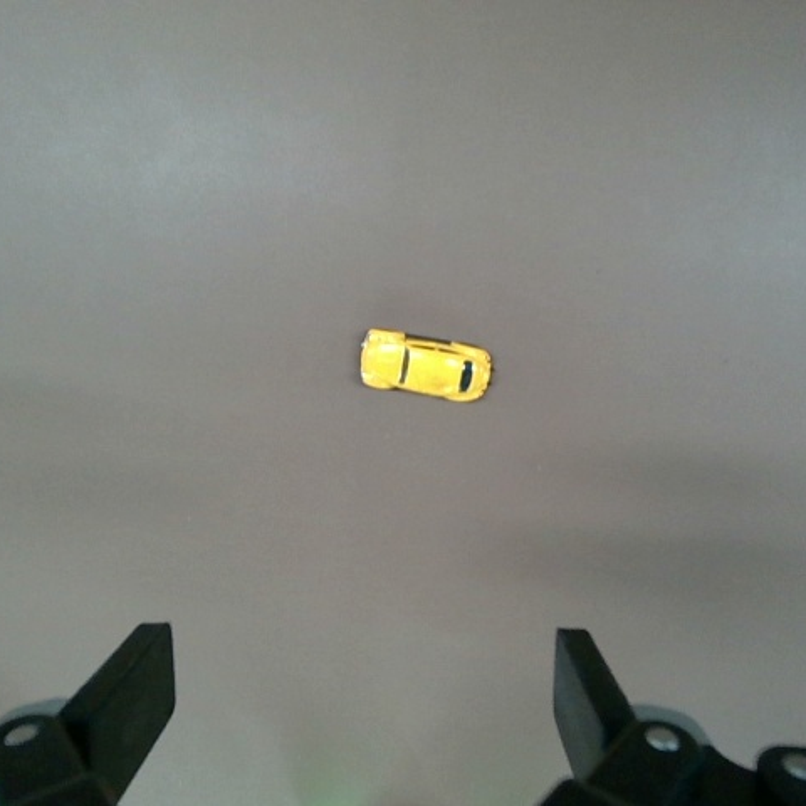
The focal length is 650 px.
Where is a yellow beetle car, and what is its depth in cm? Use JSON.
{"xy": [435, 368], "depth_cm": 51.4}
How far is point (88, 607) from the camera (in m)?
0.612
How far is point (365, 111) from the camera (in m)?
0.512
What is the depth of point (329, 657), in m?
0.608
